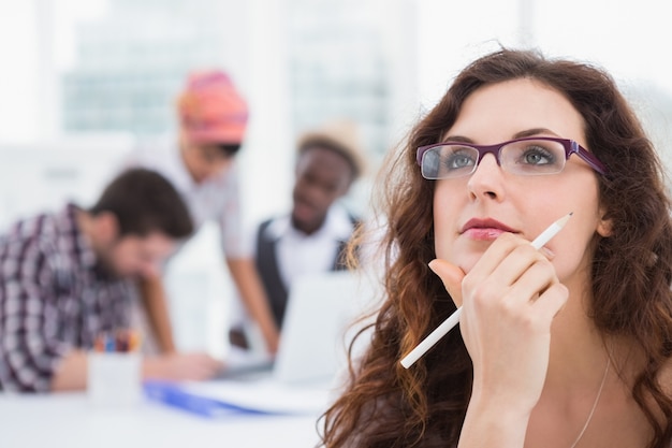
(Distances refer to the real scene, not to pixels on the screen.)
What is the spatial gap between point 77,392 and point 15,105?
10.4 feet

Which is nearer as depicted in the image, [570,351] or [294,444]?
[570,351]

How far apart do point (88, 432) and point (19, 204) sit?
170cm

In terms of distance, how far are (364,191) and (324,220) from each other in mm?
322

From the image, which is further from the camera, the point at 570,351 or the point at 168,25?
the point at 168,25

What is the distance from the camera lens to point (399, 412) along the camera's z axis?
4.82ft

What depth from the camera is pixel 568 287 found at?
1.40m

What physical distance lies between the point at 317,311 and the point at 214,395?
1.26ft

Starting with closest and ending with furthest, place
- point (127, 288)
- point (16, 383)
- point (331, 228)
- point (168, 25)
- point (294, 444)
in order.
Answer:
point (294, 444) → point (16, 383) → point (127, 288) → point (331, 228) → point (168, 25)

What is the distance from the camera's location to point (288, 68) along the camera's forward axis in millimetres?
4871

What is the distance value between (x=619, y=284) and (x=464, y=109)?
0.38 metres

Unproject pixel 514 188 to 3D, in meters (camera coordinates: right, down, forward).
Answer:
(0.27, -0.05, 1.28)

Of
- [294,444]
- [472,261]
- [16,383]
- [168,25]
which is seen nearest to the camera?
[472,261]

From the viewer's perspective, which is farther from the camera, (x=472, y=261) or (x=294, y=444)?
(x=294, y=444)

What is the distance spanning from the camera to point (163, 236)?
8.85 feet

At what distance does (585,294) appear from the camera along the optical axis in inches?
55.8

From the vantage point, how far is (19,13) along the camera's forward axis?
512 centimetres

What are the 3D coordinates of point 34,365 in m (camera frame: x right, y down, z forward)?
(-0.86, 0.41, 2.44)

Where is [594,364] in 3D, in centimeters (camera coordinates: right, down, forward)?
(43, 23, 142)

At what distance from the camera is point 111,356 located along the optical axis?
2275mm

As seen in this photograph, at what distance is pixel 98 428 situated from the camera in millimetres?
2021

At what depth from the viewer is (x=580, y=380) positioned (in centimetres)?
142

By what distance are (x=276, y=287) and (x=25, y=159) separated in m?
1.16
